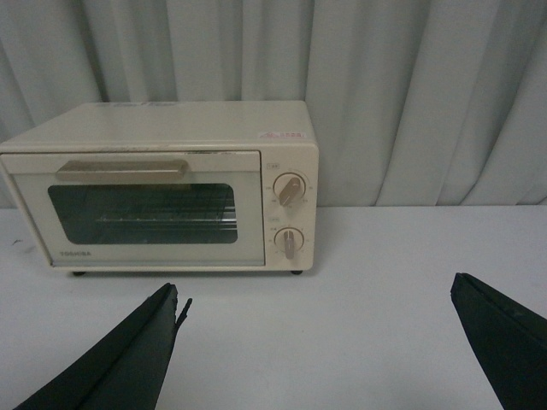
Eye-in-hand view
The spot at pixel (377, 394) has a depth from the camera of 0.330 m.
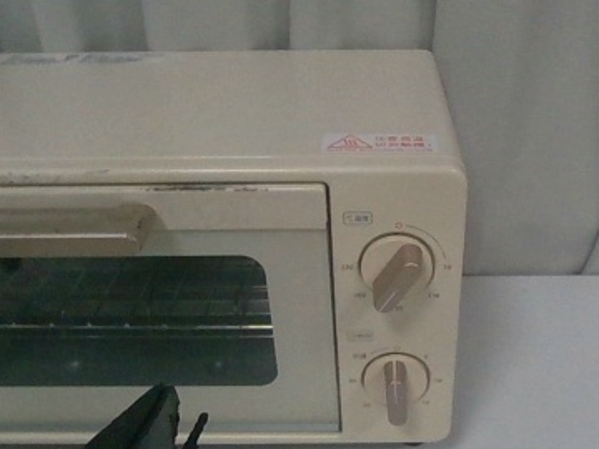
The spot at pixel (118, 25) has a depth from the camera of 0.488 m.
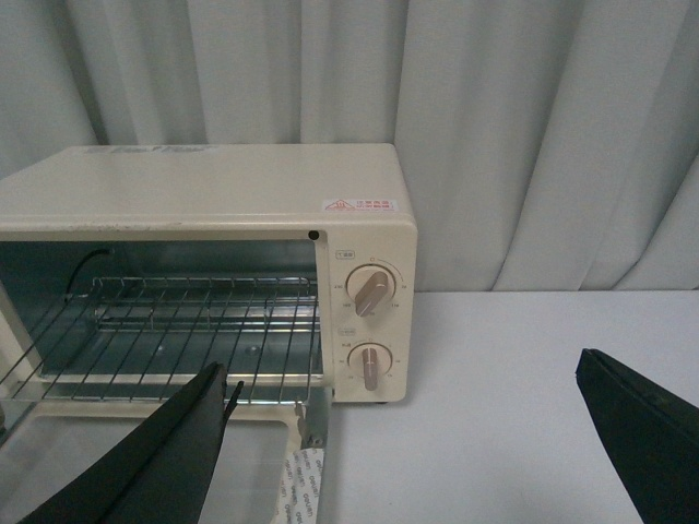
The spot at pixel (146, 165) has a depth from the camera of 0.405 m.
